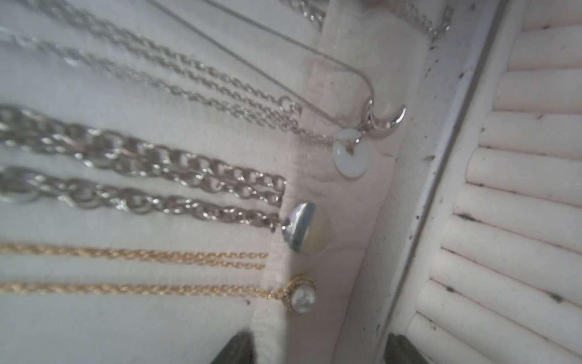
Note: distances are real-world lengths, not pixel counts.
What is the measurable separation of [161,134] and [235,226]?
38 millimetres

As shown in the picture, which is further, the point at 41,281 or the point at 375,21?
the point at 375,21

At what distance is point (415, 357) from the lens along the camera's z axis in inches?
2.74

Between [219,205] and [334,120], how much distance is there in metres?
0.054

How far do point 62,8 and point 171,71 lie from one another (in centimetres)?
2.2

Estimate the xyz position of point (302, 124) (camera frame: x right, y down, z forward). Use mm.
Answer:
(5, -19, 90)

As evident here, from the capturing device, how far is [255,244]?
0.316 ft

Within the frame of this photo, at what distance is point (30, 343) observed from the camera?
6.7cm

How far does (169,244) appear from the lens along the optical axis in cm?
7.9

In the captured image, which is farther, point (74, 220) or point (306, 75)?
point (306, 75)

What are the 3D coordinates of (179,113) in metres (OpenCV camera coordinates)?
(-0.031, -0.018, 0.073)

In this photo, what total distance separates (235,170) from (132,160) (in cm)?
2.8

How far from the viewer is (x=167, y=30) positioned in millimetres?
69

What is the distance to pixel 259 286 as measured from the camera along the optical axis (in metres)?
0.103

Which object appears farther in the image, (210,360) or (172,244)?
(210,360)

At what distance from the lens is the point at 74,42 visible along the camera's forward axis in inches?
2.46

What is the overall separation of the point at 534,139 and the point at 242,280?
0.520 ft

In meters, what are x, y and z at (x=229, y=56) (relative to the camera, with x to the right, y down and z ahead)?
(-0.018, -0.035, 0.077)

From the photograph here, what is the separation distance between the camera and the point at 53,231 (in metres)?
0.065

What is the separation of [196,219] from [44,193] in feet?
0.116

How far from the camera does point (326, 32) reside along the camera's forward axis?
0.290ft
